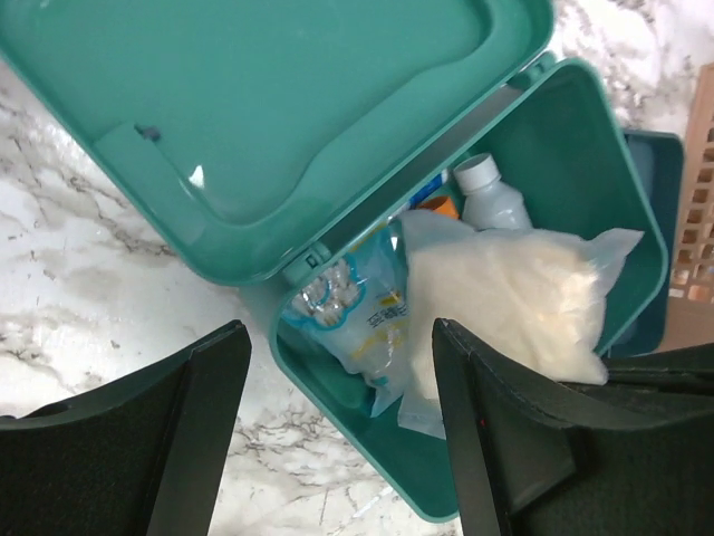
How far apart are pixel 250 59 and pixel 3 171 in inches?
5.85

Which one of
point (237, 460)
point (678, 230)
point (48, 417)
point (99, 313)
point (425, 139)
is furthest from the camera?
point (678, 230)

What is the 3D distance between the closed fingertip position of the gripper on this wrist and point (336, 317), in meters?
0.125

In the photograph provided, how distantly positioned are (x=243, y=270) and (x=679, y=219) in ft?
1.516

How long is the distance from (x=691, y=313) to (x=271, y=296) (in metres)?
0.433

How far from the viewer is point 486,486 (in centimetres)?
9.0

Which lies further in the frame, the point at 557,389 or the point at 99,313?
the point at 99,313

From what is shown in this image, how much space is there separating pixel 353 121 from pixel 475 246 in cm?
8.4

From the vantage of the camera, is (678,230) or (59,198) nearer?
(59,198)

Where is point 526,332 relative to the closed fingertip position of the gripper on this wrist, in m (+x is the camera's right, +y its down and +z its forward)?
(0.071, 0.004, 0.019)

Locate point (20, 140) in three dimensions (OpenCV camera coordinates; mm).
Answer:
(-181, -71, 230)

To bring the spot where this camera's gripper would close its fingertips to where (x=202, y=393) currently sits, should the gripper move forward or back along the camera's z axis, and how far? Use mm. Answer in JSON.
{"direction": "back", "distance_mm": 46}

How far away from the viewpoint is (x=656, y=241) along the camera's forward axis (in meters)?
0.264

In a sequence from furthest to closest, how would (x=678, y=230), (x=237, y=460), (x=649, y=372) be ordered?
(x=678, y=230) > (x=237, y=460) > (x=649, y=372)

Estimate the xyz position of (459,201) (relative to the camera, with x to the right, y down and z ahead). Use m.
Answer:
(0.074, -0.055, 0.332)

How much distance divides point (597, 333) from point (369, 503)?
265mm

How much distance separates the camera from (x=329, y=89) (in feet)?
0.675

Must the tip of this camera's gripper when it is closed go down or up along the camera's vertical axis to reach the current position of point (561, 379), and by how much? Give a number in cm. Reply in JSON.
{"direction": "down", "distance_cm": 2.2}

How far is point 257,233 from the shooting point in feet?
0.602

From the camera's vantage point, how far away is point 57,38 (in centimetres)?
17.6

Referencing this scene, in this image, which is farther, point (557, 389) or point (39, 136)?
point (39, 136)

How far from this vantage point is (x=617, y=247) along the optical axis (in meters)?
0.156

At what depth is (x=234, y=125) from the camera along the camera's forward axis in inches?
7.69

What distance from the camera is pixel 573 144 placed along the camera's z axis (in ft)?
0.853

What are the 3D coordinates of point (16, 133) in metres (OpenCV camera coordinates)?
(-0.183, -0.074, 0.229)

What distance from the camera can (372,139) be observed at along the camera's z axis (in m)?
0.196
